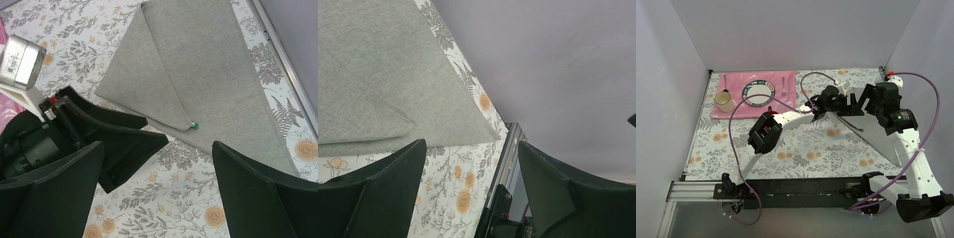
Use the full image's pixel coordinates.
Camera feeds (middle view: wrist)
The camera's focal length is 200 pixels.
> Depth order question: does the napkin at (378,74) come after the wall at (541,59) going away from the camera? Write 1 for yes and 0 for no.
0
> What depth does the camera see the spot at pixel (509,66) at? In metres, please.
Estimated at 0.431 m.
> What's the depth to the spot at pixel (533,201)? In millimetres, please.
Roughly 110 mm.
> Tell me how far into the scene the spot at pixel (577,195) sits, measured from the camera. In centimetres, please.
The camera is 6.4 cm from the spot at pixel (577,195).
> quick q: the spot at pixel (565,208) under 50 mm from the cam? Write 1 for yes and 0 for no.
0
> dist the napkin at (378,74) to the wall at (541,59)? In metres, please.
It's about 0.305 m.
